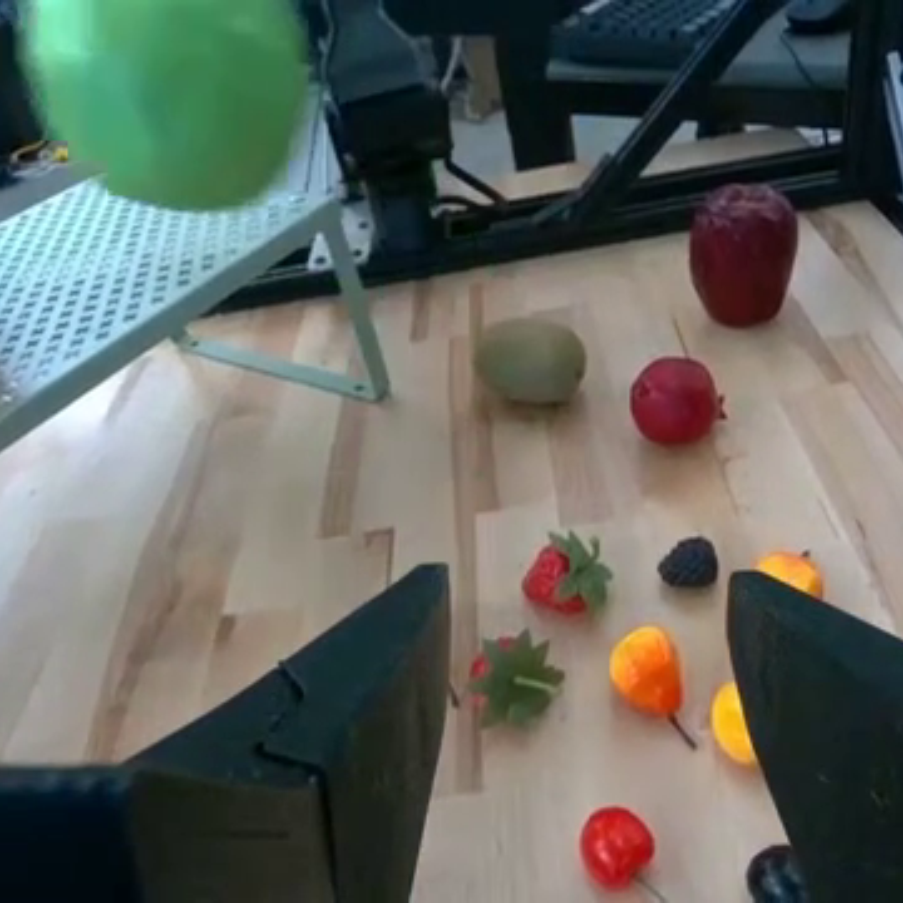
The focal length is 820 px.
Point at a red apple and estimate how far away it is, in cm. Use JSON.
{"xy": [746, 221], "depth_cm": 48.0}
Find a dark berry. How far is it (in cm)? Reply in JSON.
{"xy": [691, 568], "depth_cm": 36.4}
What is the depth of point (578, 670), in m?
0.349
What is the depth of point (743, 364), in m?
0.497
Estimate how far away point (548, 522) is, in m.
0.421
